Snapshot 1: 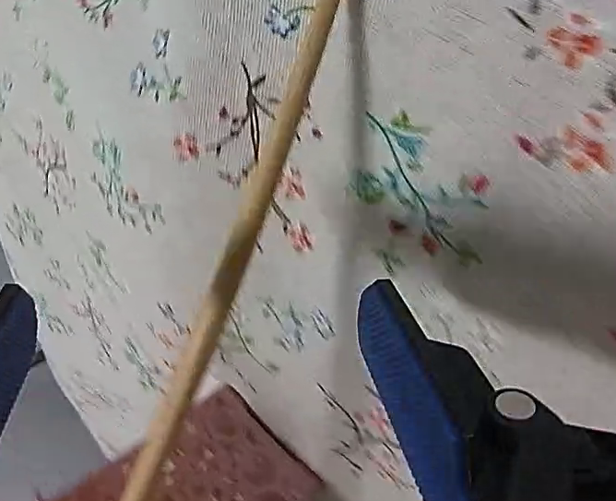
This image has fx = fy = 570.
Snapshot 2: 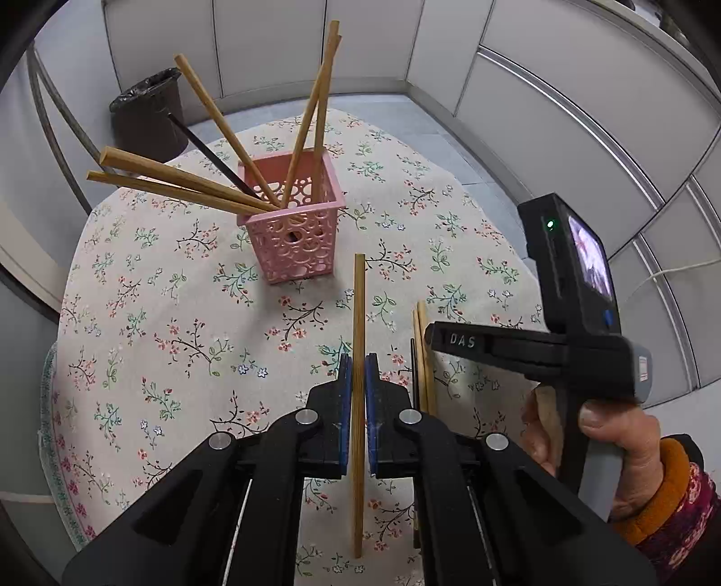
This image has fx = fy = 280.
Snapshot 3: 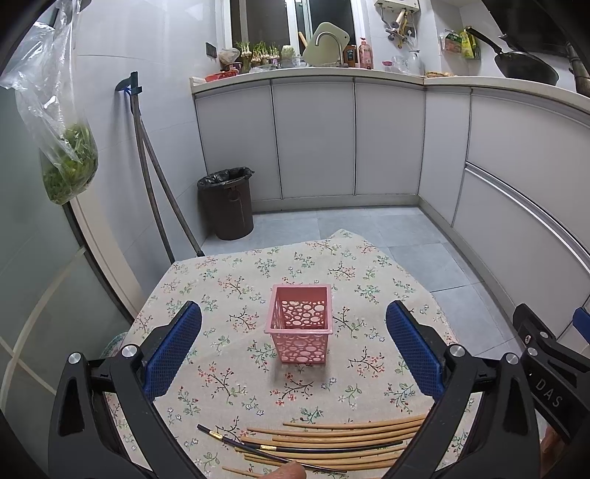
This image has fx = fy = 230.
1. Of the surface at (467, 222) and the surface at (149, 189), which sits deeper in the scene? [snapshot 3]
The surface at (467, 222).
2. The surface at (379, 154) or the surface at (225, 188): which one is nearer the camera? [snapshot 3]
The surface at (225, 188).
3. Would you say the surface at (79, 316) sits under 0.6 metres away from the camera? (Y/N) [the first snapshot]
Y.
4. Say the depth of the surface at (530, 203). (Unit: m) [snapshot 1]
0.115 metres.
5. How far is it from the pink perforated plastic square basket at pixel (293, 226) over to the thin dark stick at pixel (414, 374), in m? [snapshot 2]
0.161 metres.
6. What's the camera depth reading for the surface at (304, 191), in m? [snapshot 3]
1.223 metres.
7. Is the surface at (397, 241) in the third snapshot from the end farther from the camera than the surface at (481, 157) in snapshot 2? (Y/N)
N.
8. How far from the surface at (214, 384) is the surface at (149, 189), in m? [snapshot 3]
0.544 metres.
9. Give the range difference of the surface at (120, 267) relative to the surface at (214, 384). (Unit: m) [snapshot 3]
0.108 metres.
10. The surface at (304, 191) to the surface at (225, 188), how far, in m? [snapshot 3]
0.458 metres.
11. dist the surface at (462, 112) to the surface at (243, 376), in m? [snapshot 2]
1.054 metres.
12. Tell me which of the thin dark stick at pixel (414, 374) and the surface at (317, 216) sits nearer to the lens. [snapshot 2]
The surface at (317, 216).
